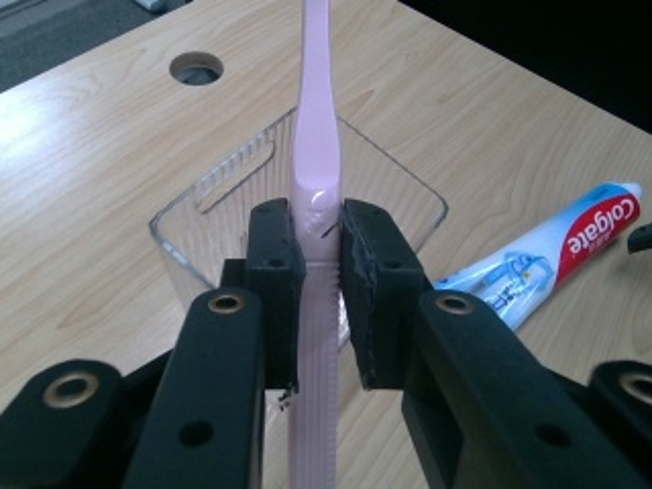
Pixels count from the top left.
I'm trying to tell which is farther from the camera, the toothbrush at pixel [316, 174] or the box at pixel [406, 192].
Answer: The box.
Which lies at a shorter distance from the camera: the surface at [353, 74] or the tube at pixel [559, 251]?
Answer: The tube at pixel [559, 251].
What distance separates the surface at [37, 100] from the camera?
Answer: Around 13.6 inches.
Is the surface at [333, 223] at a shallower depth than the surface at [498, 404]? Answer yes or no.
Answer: No.
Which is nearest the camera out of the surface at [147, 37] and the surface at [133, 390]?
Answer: The surface at [133, 390].
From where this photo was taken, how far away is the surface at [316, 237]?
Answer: Around 3.8 inches.
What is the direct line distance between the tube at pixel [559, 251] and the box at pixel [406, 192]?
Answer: Around 5.8 inches.
